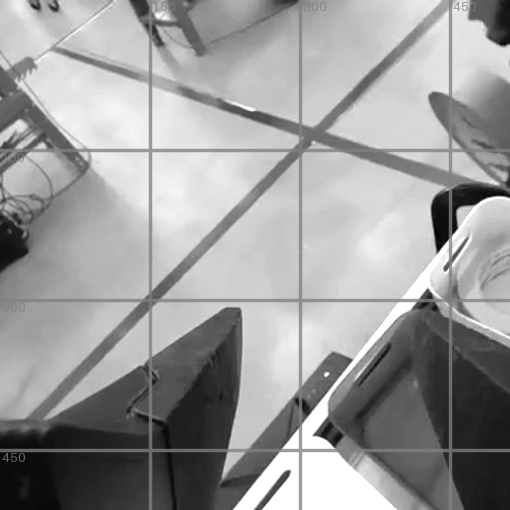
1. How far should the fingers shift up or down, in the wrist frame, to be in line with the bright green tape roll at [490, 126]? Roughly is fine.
Up: 4 centimeters.
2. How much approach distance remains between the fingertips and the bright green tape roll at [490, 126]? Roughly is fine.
19 centimeters.
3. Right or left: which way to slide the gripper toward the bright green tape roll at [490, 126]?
Right.
